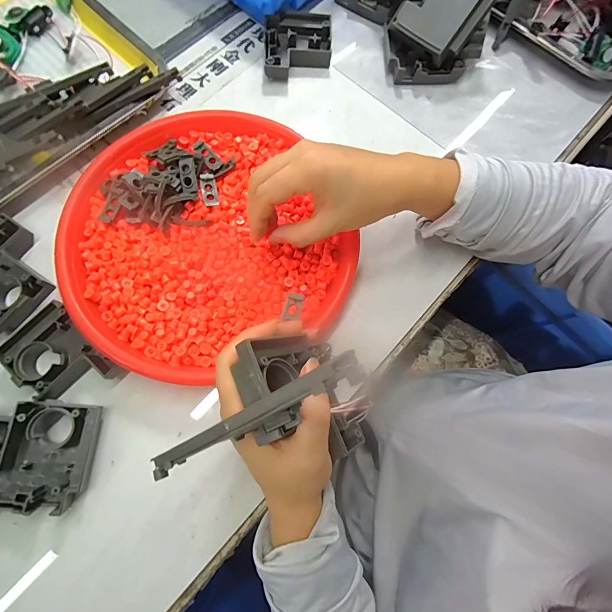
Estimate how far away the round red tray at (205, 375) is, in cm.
30.3
